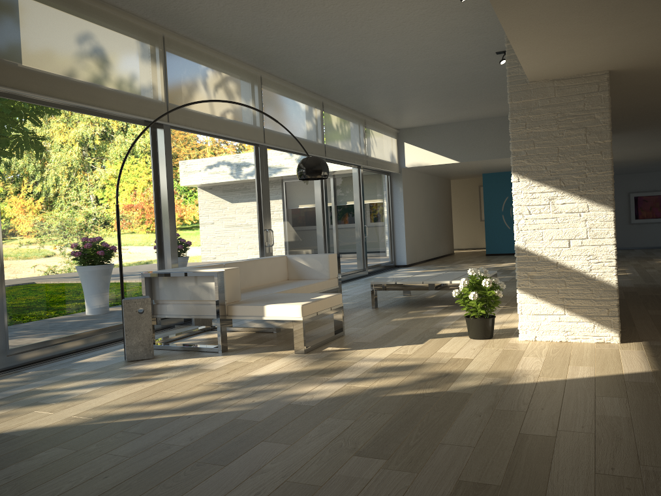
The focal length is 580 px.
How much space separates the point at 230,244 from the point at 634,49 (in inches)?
184

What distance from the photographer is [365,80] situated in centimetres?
834

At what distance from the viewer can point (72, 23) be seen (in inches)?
189

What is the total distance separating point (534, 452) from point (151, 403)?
2.07 metres

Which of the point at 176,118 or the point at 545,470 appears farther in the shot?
the point at 176,118

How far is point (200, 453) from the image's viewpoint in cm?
248

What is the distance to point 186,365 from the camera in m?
4.18

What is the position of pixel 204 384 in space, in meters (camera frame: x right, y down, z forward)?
(-0.79, 0.85, 3.63)

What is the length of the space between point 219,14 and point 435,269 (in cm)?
746

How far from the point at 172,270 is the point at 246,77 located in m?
3.32

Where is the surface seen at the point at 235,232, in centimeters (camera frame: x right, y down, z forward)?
(-115, -19, 701)

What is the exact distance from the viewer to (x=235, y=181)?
23.1 ft

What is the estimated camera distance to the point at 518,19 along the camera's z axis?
2962mm

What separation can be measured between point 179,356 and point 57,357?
3.35ft

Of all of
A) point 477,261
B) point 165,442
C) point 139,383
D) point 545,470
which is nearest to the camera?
point 545,470

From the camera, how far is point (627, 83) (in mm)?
4555

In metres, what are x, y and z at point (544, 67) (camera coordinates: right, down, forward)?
(1.46, -1.23, 3.93)

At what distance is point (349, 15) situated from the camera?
576cm

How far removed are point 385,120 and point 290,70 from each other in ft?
14.0

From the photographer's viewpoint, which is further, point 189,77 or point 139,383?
point 189,77

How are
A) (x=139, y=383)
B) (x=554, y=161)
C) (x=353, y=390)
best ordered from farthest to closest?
(x=554, y=161) > (x=139, y=383) > (x=353, y=390)

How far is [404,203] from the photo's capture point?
1281 centimetres
